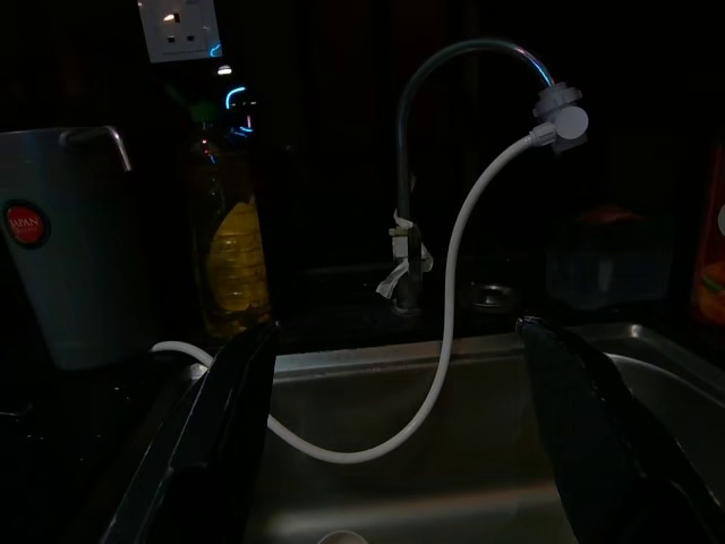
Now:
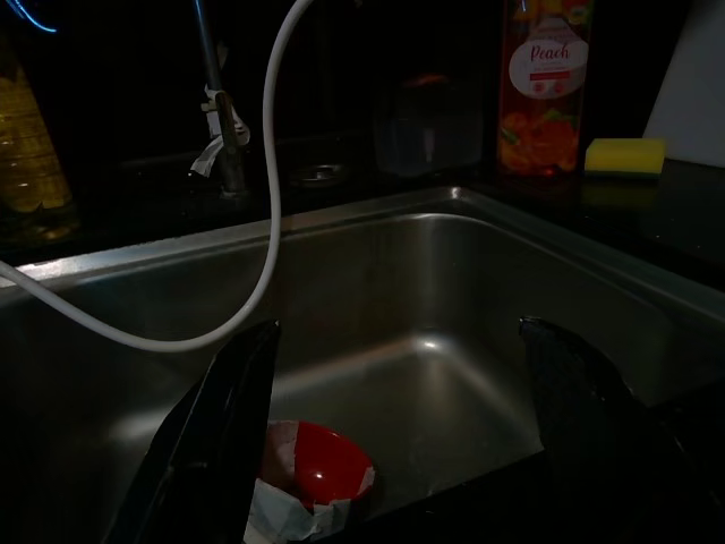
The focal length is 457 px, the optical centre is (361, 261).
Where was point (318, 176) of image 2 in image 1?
[488, 300]
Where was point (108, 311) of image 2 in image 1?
[285, 411]
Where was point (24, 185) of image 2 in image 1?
[235, 291]
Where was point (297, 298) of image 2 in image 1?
[455, 421]
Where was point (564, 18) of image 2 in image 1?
out of view
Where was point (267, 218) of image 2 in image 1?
[438, 340]
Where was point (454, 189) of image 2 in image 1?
[634, 327]
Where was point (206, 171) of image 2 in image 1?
[389, 294]
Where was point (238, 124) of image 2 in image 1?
[423, 252]
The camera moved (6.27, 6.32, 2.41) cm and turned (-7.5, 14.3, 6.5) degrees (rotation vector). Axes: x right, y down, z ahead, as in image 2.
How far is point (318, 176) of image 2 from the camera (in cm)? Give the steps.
In image 1: (488, 300)
Lens distortion: small
Corrected for the turn = (488, 300) rotated by (7.5, -14.3, -6.5) degrees = (371, 232)
Shift in y = 232 − 176 = 56 px
Pixels from centre = 232 − 261 = -29 px
Depth = (focal length × move down − pixels from centre × move ahead) / shift = (457 × 6.32 − (-29) × 2.41) / 56 = (2888.24 − (-69.89)) / 56 = 2958.13 / 56 = 52.8 cm
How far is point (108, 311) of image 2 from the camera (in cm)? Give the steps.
In image 1: (285, 411)
Lens distortion: small
Corrected for the turn = (285, 411) rotated by (7.5, -14.3, -6.5) degrees = (181, 369)
Shift in x = 181 − 108 = 73 px
Pixels from centre = 181 − 361 = -180 px
Depth = (focal length × move right − pixels from centre × move ahead) / shift = (457 × 6.27 − (-180) × 2.41) / 73 = (2865.39 − (-433.8)) / 73 = 3299.19 / 73 = 45.2 cm
